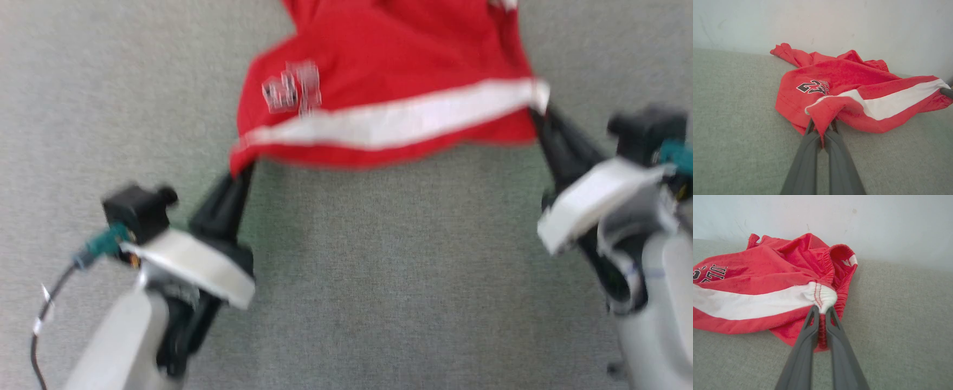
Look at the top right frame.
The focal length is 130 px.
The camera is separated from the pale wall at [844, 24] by 15.6 in.
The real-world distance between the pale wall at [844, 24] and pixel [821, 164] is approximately 15.5 in.
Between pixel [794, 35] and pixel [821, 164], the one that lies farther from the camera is pixel [794, 35].
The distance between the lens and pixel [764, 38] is 14.6 in.
